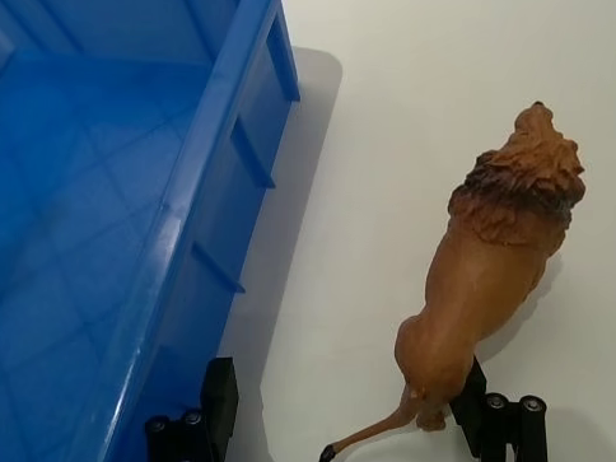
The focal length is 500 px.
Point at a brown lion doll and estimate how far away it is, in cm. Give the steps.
Position in the image: (494, 252)
Opposite edges: (402, 427), (553, 125)
Size in the image = √((553 - 402)² + (427 - 125)²) = 338 px
True size ≈ 10.4 cm
Depth = focal length × true size / size in the image = 500 × 10.4 / 338 = 15.4 cm
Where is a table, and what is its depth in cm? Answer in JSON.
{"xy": [406, 85], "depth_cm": 23.8}
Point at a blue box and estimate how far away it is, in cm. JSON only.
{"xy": [182, 239], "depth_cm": 14.3}
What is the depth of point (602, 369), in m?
0.18
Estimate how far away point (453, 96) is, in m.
0.23
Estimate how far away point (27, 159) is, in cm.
24.6
